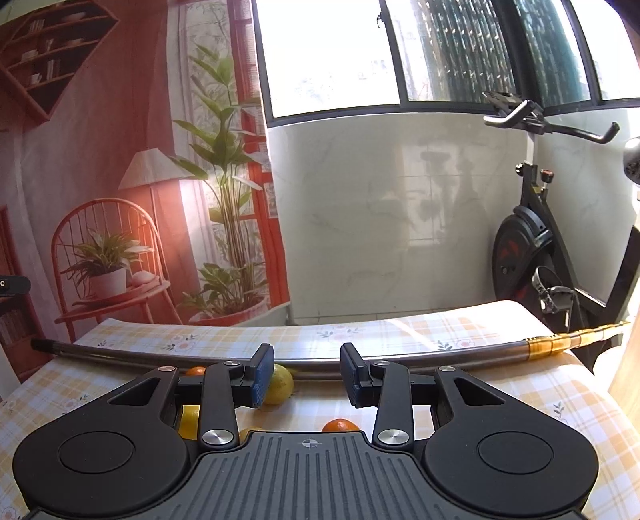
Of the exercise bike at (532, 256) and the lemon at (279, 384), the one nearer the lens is the lemon.
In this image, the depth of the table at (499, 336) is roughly 0.373 metres.
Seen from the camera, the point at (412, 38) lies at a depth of 1.146 metres.
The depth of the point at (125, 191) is 0.846 metres.
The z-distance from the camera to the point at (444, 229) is 1.332 metres.
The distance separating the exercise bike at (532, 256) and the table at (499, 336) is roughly 0.697 metres.
